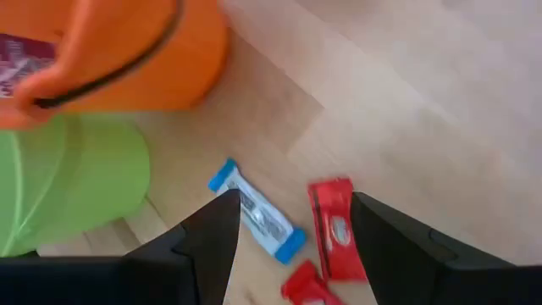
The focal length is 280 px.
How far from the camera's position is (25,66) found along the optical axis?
0.199 meters

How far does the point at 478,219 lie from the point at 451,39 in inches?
4.39

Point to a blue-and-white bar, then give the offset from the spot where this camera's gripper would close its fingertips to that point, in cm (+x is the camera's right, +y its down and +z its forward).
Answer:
(253, 211), offset (-2.5, 2.7, 11.2)

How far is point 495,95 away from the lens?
0.159 m

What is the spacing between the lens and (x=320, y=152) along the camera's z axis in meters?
0.206

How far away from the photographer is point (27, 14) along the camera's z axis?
8.12 inches

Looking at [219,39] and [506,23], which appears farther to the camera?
[219,39]

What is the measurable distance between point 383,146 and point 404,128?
1.8cm

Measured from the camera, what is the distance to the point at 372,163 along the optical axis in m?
0.190

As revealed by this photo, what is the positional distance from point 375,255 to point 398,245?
0.045 feet

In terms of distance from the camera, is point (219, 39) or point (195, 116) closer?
point (219, 39)

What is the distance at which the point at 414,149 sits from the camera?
0.585ft

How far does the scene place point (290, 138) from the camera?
21.7cm

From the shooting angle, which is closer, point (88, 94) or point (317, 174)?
point (88, 94)

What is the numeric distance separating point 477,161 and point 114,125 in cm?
29.5

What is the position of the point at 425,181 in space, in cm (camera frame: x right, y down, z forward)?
(9.9, 1.7, 17.6)

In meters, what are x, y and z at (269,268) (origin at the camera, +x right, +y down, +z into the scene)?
(-0.002, 0.094, 0.226)

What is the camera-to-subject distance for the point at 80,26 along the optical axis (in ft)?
0.369
